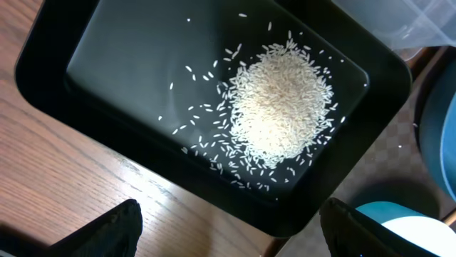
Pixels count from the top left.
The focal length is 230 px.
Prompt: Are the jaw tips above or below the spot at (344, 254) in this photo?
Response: The jaw tips appear above the spot at (344, 254) in the photo.

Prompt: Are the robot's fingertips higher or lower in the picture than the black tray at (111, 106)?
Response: The robot's fingertips are lower in the picture.

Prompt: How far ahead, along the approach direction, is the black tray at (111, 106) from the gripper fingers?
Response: That'd be 13.1 centimeters.

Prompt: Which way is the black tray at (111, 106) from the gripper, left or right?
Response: From what I can see, left.

